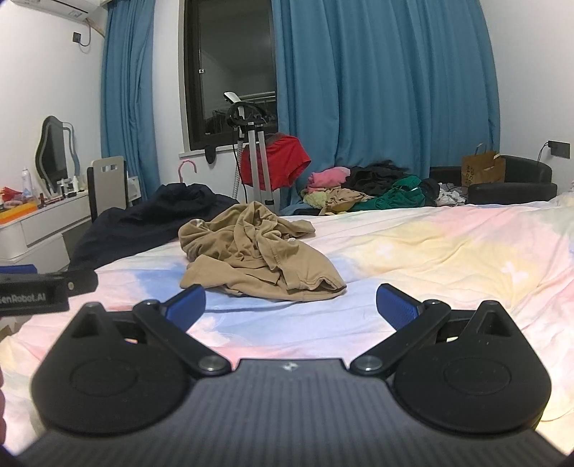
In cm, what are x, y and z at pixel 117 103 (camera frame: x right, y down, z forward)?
(-147.8, -103.5, 173.3)

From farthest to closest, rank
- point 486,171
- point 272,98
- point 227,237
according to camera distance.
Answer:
point 272,98, point 486,171, point 227,237

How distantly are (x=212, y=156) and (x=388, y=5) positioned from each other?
1754 mm

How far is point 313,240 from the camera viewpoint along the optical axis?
1.895ft

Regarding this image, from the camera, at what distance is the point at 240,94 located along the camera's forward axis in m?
1.820

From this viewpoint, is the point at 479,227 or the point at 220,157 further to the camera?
the point at 220,157

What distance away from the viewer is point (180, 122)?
186.2 centimetres

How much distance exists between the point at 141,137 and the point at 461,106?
2.480 meters

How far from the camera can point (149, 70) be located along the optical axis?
169.9 cm

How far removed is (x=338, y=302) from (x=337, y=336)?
7.8 centimetres

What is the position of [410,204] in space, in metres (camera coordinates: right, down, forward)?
(0.594, -0.108, 1.249)

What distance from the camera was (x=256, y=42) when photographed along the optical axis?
5.528 ft

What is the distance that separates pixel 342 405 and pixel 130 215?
2.265 ft

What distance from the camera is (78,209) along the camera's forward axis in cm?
110.6

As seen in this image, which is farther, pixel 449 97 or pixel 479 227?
pixel 449 97

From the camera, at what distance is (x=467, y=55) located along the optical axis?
1.406 m

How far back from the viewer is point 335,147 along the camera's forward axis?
158.7 centimetres

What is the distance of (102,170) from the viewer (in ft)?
3.896

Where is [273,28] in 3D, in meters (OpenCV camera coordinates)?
(-0.139, -1.427, 1.539)

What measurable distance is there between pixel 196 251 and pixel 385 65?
5.573 feet

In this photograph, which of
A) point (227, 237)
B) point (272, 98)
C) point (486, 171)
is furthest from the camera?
point (272, 98)

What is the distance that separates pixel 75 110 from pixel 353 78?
2144mm

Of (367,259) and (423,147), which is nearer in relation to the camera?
(367,259)
